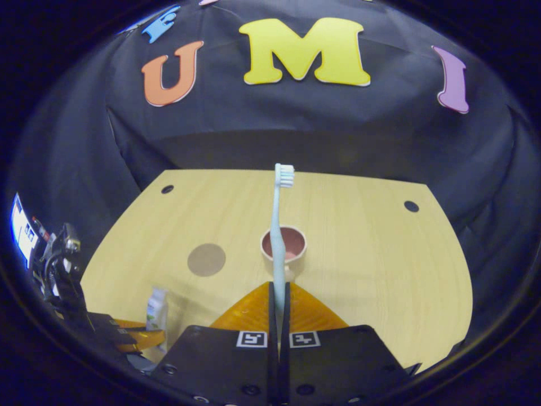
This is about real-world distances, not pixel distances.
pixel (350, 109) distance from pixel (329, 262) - 46 centimeters
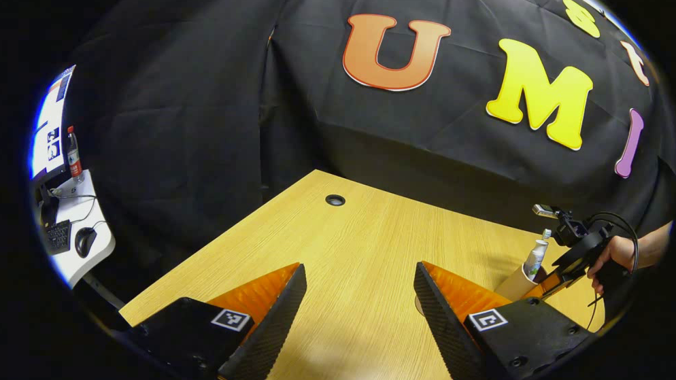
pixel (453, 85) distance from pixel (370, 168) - 37 centimeters
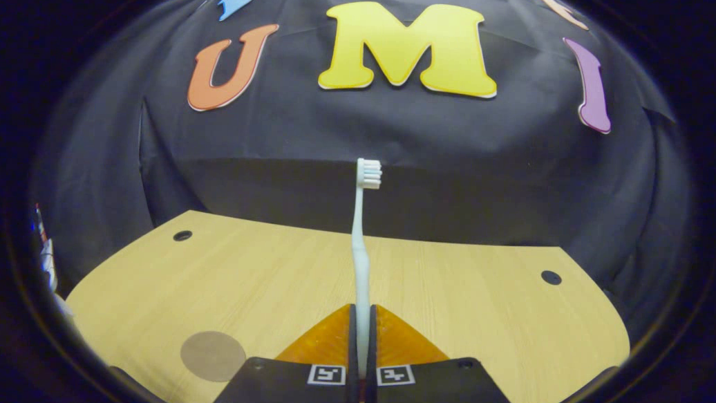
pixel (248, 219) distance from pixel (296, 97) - 39 centimeters
